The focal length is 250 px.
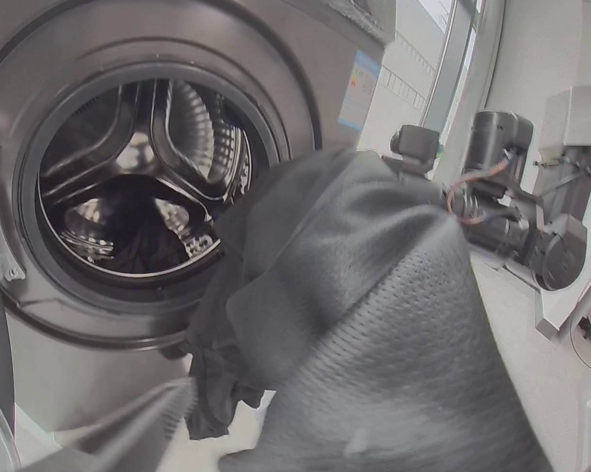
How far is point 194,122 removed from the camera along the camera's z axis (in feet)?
1.657

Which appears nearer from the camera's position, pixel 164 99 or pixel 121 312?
pixel 121 312

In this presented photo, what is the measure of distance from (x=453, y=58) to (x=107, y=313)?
2.376 metres

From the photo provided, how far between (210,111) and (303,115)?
1.038ft

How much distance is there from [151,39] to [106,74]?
0.052 meters

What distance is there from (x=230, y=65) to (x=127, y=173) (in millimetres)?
350

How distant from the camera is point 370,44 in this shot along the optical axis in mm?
306

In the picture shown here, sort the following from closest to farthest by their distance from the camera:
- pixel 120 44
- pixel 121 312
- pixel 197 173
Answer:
pixel 120 44 < pixel 121 312 < pixel 197 173

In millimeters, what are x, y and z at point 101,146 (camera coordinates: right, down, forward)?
(-361, -177, 378)

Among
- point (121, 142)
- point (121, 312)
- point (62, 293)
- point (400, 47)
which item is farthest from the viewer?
point (400, 47)

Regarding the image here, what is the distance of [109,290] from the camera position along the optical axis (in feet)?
0.910

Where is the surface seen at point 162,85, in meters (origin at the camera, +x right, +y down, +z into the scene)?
(-0.256, -0.303, 0.410)

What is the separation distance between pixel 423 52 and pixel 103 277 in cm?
203.2

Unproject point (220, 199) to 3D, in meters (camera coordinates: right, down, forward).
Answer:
(-0.195, -0.097, 0.633)

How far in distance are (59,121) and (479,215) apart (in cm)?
35.1

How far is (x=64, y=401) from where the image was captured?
25.5cm

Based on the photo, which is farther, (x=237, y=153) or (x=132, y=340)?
(x=237, y=153)

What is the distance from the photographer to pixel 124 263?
1.336 ft

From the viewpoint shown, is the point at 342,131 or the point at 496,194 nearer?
the point at 496,194

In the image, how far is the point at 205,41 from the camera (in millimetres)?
198

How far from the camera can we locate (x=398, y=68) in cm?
129.4

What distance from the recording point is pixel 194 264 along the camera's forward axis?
0.396m

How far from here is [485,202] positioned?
174 mm
